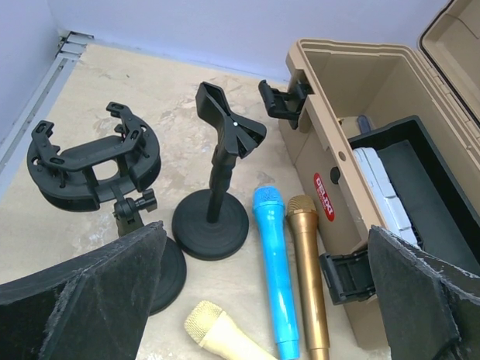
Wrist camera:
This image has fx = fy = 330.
> As a shutter curtain closes across the frame starting from the left, which is hidden last, the cream-gold microphone handle located at (226,340) or the gold microphone located at (301,210)?
the gold microphone
> Would the claim 'the cream-gold microphone handle located at (226,340) sits to the left of the gold microphone located at (301,210) from the camera's view' be accurate?
yes
